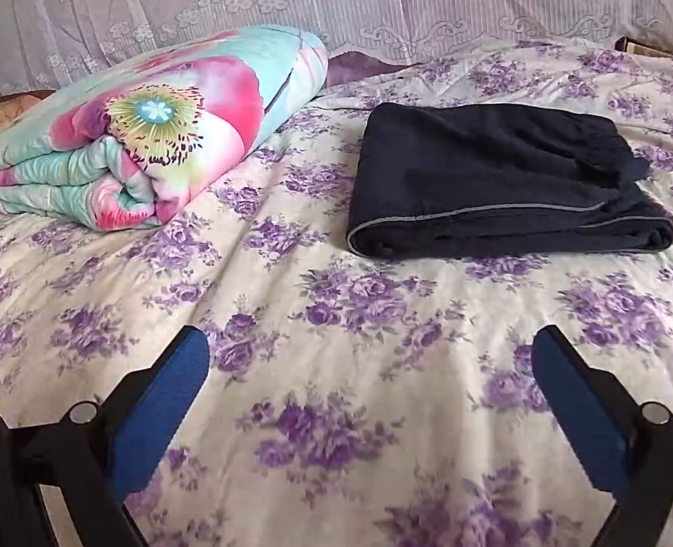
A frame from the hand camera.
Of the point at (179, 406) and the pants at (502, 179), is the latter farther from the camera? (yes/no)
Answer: Yes
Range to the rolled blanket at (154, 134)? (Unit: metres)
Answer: 0.272 metres
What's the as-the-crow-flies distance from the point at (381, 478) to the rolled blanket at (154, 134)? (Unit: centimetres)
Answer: 27.7 centimetres
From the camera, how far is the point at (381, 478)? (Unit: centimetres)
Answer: 14.9 centimetres
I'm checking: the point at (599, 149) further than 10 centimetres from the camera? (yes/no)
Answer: Yes
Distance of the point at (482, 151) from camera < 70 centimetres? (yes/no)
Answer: Yes
